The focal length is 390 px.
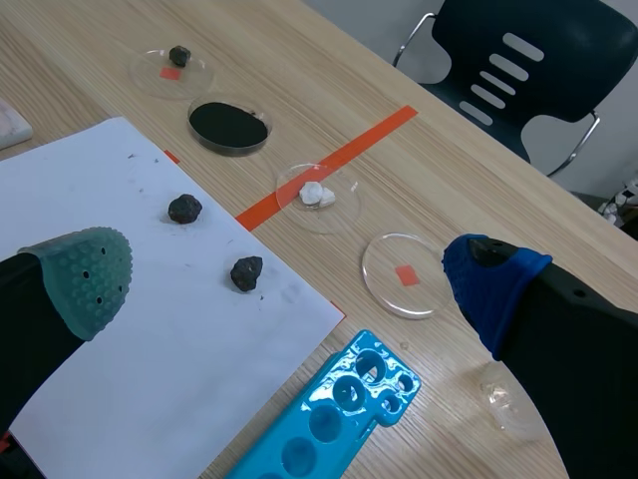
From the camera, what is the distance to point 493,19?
0.95 m

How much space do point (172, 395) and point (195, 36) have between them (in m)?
0.44

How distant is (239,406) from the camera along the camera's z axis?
274 millimetres

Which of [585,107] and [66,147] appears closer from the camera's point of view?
[66,147]

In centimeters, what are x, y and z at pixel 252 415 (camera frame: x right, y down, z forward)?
(-5.1, 12.6, 27.3)

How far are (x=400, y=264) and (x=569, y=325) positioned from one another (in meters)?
0.31

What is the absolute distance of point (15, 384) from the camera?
3.01 inches

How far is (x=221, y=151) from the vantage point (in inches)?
15.87

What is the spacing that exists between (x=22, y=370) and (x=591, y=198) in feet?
6.97

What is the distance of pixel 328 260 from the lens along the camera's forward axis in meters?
0.36

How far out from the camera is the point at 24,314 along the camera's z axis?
76 millimetres

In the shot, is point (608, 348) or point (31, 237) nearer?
point (608, 348)

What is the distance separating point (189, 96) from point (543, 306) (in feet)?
1.45

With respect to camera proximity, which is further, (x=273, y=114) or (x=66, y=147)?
(x=273, y=114)

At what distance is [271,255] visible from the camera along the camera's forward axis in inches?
13.77

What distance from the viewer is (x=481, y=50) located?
3.331 feet

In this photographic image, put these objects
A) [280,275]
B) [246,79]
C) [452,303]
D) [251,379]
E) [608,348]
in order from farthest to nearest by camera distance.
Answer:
[246,79] → [452,303] → [280,275] → [251,379] → [608,348]

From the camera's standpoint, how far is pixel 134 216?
0.33m

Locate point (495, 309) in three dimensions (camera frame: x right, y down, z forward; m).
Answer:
(0.041, 0.017, 0.093)

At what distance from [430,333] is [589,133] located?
88.0 cm

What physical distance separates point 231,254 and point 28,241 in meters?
0.15

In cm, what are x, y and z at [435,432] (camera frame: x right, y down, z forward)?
(8.6, 15.2, 30.2)

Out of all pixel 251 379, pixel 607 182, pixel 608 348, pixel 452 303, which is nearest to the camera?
pixel 608 348
